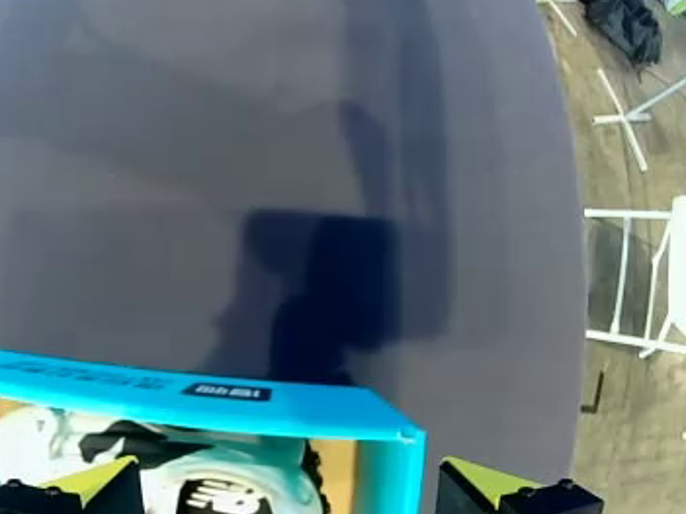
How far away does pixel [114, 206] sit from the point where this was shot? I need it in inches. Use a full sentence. Along the camera's viewing axis, pixel [114, 206] is 13in out.
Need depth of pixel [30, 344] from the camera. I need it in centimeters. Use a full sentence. Seen from the camera, pixel [30, 344] lies at a depth of 30cm.
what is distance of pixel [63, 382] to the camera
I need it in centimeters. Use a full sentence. Seen from the camera, pixel [63, 382] lies at a depth of 21cm.
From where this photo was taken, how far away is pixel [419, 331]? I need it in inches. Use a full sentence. Seen from the camera, pixel [419, 331] lies at a depth of 14in.
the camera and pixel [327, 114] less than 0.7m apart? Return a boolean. True
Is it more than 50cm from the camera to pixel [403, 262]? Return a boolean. False
